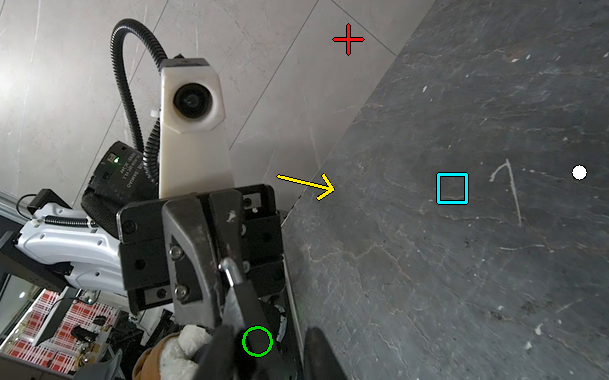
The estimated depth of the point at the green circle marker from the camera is 9 cm.
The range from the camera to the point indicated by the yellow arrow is 59 cm.
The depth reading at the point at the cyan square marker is 37 cm.
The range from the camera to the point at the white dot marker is 27 cm.
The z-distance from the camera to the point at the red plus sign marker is 66 cm.
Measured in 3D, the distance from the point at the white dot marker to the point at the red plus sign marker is 50 cm.
